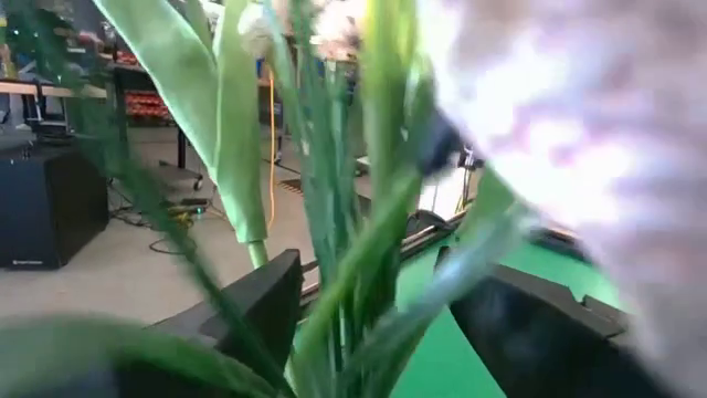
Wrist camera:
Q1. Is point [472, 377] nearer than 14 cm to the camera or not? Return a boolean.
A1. false

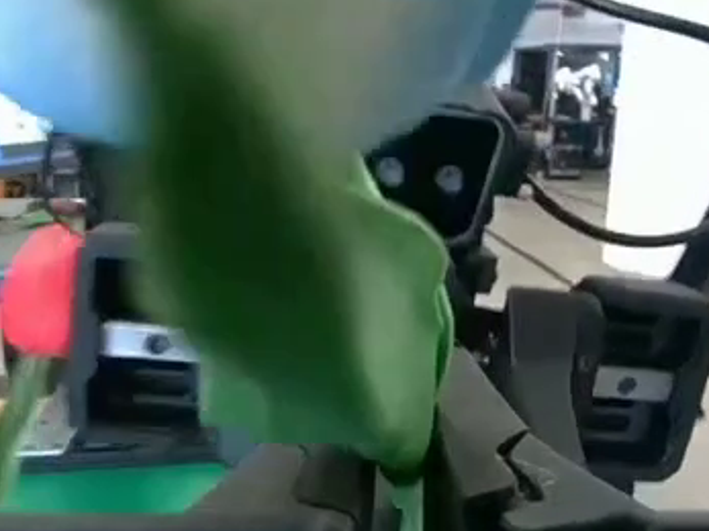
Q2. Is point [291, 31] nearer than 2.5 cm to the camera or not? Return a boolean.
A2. false

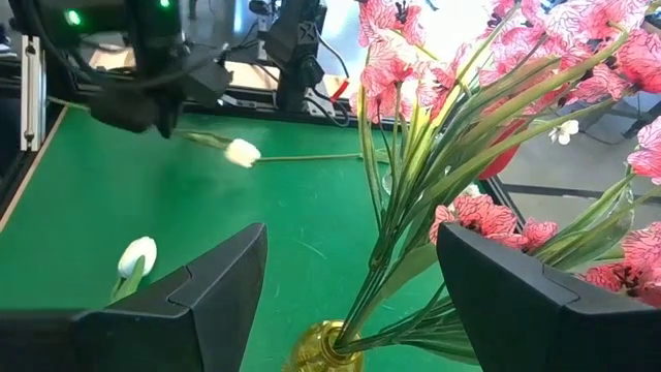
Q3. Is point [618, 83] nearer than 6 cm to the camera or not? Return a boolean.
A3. false

